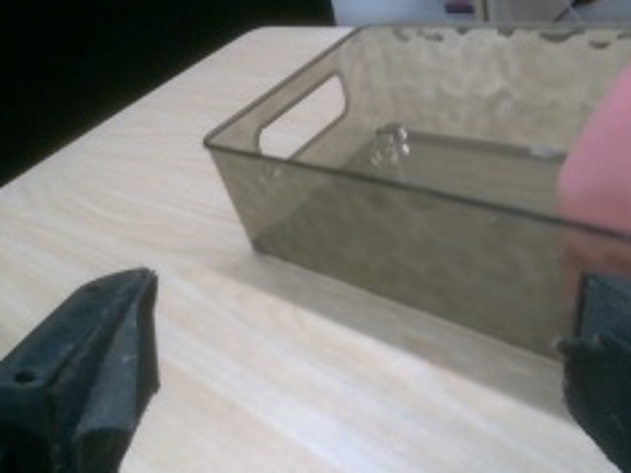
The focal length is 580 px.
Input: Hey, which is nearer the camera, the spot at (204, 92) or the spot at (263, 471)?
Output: The spot at (263, 471).
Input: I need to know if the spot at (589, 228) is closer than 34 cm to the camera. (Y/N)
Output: Y.
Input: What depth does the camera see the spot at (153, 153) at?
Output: 50.5 cm.
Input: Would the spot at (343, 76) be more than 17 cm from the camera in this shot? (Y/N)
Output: Y.
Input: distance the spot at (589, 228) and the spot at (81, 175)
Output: 43.9 cm.
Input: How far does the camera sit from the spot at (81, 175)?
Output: 50.9 cm.
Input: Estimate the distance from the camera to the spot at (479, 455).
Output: 21.7 cm.
